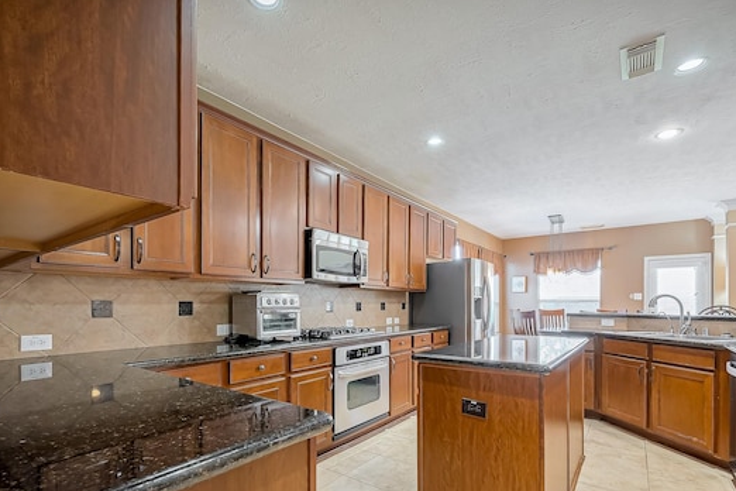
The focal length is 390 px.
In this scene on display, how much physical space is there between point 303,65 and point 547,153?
2385 mm

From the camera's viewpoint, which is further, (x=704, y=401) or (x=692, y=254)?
(x=692, y=254)

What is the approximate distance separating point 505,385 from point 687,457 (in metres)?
2.28

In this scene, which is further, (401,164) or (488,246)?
(488,246)

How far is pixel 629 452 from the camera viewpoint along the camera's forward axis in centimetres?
293

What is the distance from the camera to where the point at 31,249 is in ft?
3.87

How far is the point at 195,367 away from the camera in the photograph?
2061 millimetres

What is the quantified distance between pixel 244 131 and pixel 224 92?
26 cm

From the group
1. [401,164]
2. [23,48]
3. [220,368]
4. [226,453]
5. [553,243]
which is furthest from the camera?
[553,243]

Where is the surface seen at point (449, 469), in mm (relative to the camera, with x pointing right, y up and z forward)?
(399, -1104, 1873)

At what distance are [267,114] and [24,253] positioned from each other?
189cm

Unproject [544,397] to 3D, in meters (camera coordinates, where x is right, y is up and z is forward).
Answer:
(0.77, -0.66, 1.66)

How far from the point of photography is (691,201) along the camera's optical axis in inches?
206

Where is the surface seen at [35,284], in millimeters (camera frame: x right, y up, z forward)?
(-1711, -203, 2008)

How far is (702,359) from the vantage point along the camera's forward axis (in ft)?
9.03

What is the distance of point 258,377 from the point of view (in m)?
2.38

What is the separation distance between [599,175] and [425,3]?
3.29 metres

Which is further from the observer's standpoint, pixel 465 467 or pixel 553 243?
pixel 553 243

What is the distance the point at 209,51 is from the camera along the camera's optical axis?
216 cm

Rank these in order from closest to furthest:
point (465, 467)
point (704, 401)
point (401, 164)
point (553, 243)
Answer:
point (465, 467) → point (704, 401) → point (401, 164) → point (553, 243)

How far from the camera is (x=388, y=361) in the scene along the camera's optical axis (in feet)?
11.5

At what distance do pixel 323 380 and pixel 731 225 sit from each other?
5.63 m

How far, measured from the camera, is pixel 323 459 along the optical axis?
277cm
